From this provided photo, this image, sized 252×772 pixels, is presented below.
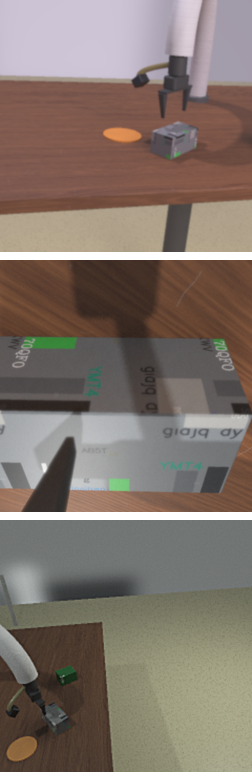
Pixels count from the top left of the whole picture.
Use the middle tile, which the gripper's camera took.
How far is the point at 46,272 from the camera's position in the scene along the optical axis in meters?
0.134

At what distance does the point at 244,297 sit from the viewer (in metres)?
0.140

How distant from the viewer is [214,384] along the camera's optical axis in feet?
0.422

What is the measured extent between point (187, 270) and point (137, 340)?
0.040 meters

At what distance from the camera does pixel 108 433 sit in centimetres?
12.4

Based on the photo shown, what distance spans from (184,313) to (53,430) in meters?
0.081

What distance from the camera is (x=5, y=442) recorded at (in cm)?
12.9

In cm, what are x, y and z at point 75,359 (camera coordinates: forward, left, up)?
(14.2, 2.3, 1.2)

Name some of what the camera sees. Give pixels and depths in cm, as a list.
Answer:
- box (109,411): 11.7 cm

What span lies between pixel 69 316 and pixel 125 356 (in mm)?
34

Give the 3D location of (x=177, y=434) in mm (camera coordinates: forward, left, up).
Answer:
(124, -21, -20)

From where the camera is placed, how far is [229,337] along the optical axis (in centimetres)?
15.5

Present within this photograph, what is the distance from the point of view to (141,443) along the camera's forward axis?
128 mm

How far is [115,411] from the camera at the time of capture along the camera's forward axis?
0.117m

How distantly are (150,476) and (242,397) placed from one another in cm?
5.6
